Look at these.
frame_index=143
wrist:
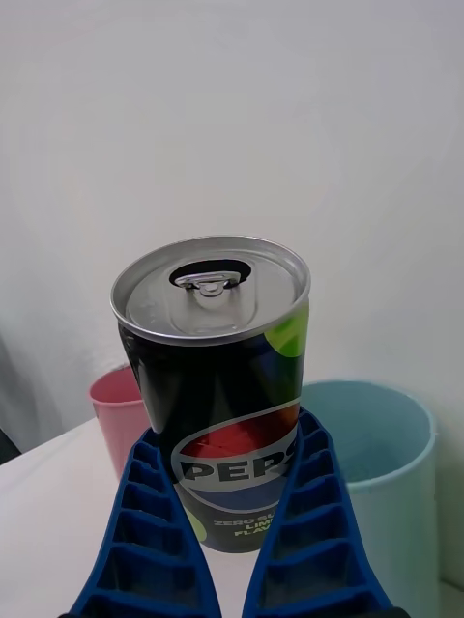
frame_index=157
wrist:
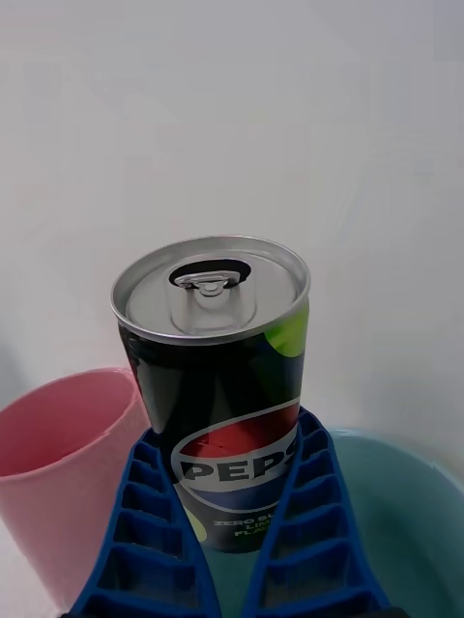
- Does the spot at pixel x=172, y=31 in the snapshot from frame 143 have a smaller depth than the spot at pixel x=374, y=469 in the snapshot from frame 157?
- No.
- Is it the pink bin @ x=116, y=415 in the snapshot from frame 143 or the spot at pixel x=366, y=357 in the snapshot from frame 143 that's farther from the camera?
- The pink bin @ x=116, y=415 in the snapshot from frame 143.
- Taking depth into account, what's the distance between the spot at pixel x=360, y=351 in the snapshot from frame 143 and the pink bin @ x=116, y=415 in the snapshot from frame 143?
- 0.299 m.
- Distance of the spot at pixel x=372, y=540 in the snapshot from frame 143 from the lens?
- 0.273 m.
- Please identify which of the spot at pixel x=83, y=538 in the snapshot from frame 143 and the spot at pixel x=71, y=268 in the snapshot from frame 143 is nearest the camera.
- The spot at pixel x=83, y=538 in the snapshot from frame 143.
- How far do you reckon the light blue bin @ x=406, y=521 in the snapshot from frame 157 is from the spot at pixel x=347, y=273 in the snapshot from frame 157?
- 0.172 m.
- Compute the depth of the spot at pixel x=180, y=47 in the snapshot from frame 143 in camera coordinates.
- 0.439 m.
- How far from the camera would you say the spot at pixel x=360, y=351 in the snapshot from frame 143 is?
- 0.395 m.
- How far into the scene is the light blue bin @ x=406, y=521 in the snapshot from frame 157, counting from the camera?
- 0.251 m.
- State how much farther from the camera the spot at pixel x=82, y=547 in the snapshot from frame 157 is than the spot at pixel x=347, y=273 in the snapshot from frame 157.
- 0.107 m.
